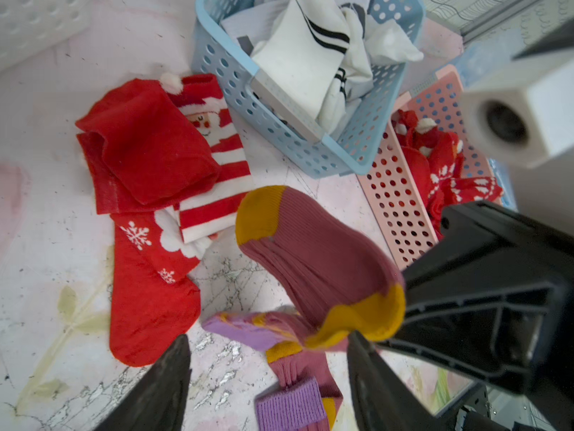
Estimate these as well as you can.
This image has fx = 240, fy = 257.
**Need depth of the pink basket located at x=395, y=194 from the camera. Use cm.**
33.9 cm.

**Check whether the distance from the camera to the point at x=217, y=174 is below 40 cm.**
Yes.

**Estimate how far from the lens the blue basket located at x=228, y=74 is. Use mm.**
221 mm.

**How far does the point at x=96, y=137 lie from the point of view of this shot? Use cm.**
19.1 cm.

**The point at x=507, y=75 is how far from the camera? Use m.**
0.092 m.

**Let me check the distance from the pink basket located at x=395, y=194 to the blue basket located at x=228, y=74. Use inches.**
9.9 in.

